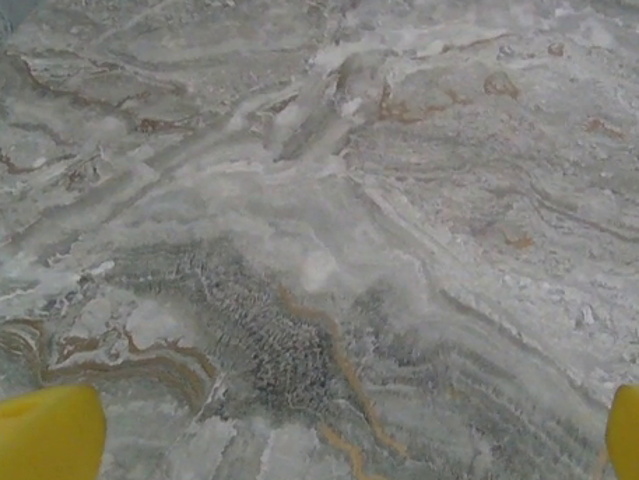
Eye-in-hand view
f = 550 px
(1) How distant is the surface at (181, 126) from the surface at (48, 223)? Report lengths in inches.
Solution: 2.4 inches
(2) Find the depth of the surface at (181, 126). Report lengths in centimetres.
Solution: 22.4 centimetres
